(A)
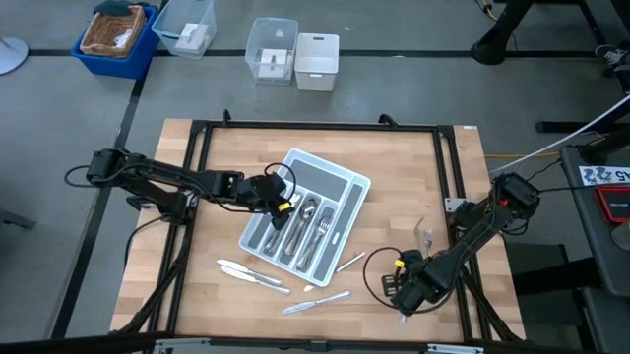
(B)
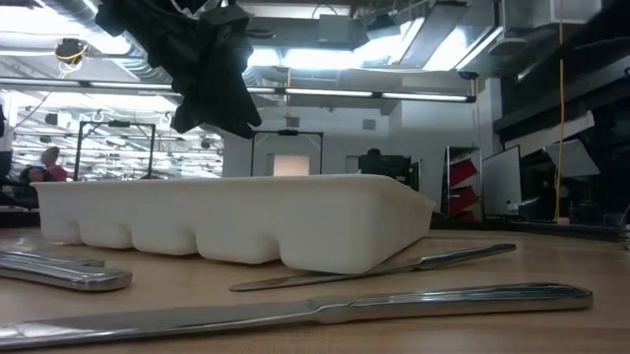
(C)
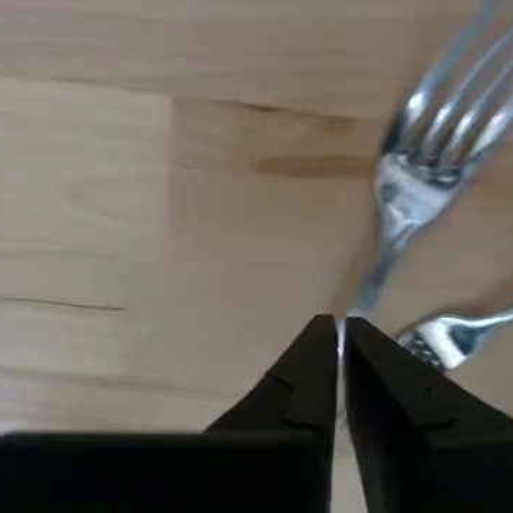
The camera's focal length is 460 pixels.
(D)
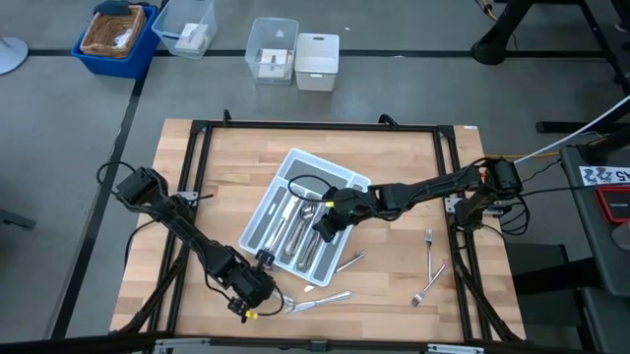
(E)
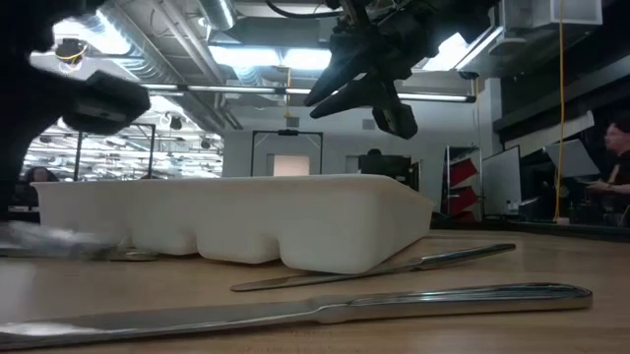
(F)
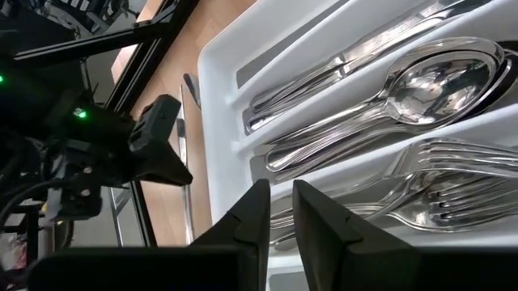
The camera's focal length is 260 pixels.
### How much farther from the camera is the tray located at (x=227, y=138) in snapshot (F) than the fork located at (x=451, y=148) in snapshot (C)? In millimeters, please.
160 mm

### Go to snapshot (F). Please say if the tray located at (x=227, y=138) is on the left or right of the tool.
left

